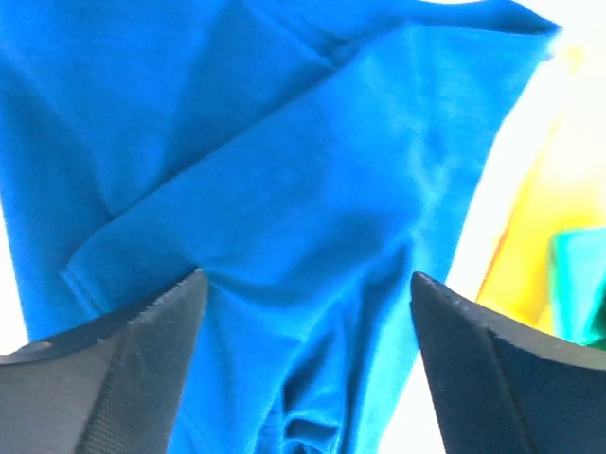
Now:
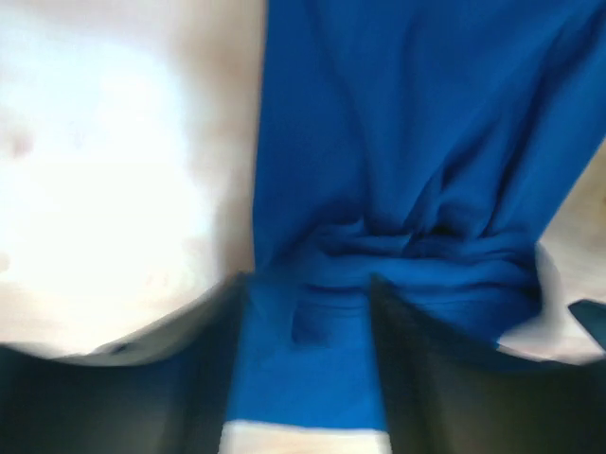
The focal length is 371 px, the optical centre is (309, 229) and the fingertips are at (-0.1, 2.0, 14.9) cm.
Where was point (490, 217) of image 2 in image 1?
[345, 429]
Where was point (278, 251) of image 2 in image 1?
out of view
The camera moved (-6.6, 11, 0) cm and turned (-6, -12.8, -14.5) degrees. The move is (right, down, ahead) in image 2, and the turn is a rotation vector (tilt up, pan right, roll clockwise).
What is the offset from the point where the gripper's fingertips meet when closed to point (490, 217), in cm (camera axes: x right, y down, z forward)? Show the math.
In image 1: (345, 429)
Lens distortion: small
Corrected for the turn = (345, 429) rotated by (6, 12.8, 14.5) degrees = (380, 400)
Disparity in y = 400 − 217 = 183 px
Pixels from centre = 400 − 229 = 171 px
Depth = (focal length × move down − pixels from centre × move ahead) / disparity = (371 × 11 − 171 × 0) / 183 = (4081 − 0) / 183 = 4081 / 183 = 22.3 cm
Right of the camera = (x − centre x) × depth / focal length = (490 − 309) × 22.3 / 371 = 10.9 cm
Down from the camera = (y − centre y) × depth / focal length = (217 − 229) × 22.3 / 371 = -0.7 cm
Offset = (right, down, depth) − fingertips = (10.9, -0.7, 22.3) − (-0.1, 2.0, 14.9) = (11.0, -2.7, 7.4) cm
If I closed now, would that point be between the fingertips? no
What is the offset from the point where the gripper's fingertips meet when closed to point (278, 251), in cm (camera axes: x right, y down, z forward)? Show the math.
In image 1: out of view, so can't triangulate
Depth ≈ 20.9 cm
Right of the camera = (x − centre x) × depth / focal length = (278 − 309) × 20.9 / 371 = -1.7 cm
Down from the camera = (y − centre y) × depth / focal length = (251 − 229) × 20.9 / 371 = 1.2 cm
Offset = (right, down, depth) − fingertips = (-1.7, 1.2, 20.9) − (-0.1, 2.0, 14.9) = (-1.6, -0.8, 6.0) cm
If I closed now, would that point be between the fingertips? no
